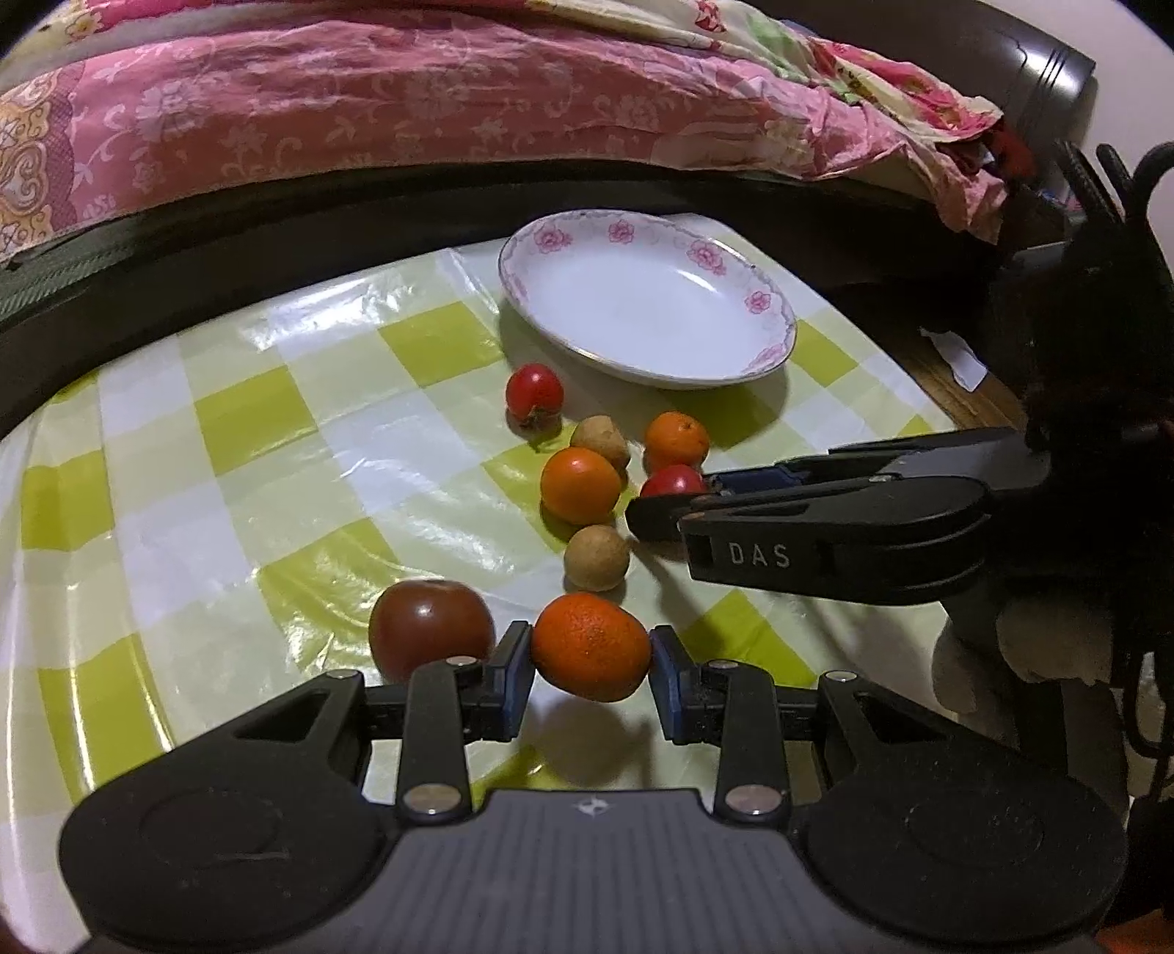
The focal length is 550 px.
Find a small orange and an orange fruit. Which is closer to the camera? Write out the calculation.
Small orange: at (674, 439), depth ≈ 24.9 cm
Orange fruit: at (588, 647), depth ≈ 13.1 cm
Comparison: 13.1 < 24.9
Answer: orange fruit
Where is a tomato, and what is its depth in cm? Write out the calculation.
Pixel: (532, 389)
Edges: (505, 402), (560, 382)
Size in pixels = √((560 − 505)² + (402 − 382)²) = 59 px
Physical size ≈ 2.8 cm
Depth = focal length × physical size / size in pixels = 550 × 2.8 / 59 = 26.1 cm
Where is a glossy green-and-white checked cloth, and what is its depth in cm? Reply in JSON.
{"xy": [213, 505], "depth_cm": 19.7}
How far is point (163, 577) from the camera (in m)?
0.17
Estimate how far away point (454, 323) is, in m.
0.30
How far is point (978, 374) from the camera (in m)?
1.09
